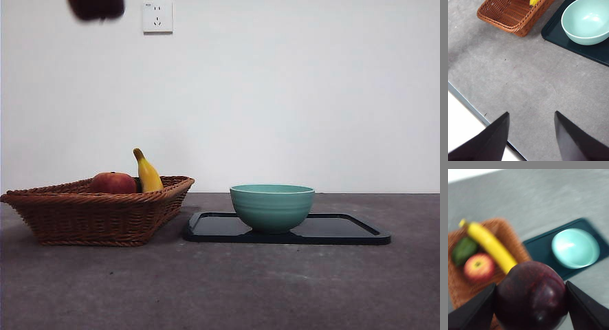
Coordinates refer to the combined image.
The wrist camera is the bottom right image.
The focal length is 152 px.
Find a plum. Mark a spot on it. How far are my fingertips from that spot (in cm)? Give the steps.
Where the fingertips would meet: pixel (533, 286), depth ≈ 12.3 cm
Plum: pixel (531, 298), depth ≈ 9.8 cm
Forward = object depth − fingertip depth = 9.8 − 12.3 = -2.5 cm
Right of the fingertips ≈ -0.1 cm
Down from the fingertips ≈ 0.2 cm
Total distance = √(forward² + right² + down²) = √((-2.5)² + (-0.1)² + 0.2²) = 2.5 cm
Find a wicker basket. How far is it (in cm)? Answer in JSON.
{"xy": [454, 286], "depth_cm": 34.6}
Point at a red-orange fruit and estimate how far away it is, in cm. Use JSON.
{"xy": [478, 267], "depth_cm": 35.0}
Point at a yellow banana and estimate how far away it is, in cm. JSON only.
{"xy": [490, 246], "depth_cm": 39.7}
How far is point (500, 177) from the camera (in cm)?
62.4
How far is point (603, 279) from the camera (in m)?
0.452
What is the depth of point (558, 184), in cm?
63.9
